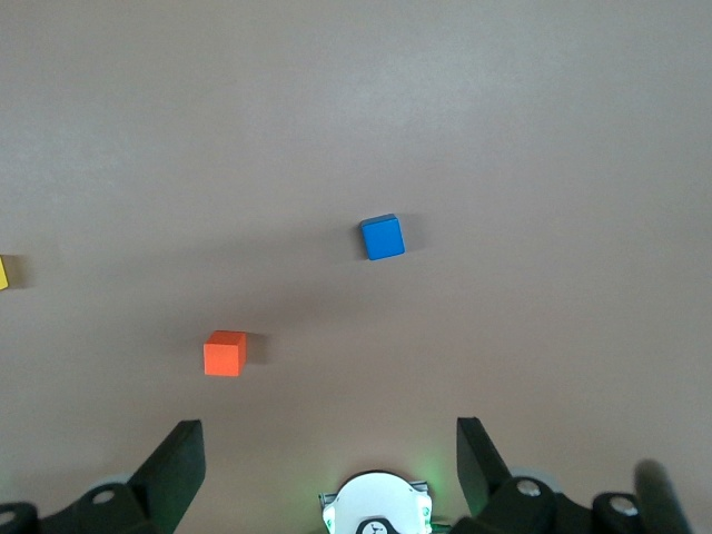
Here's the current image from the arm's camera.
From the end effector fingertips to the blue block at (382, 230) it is 0.426 meters.
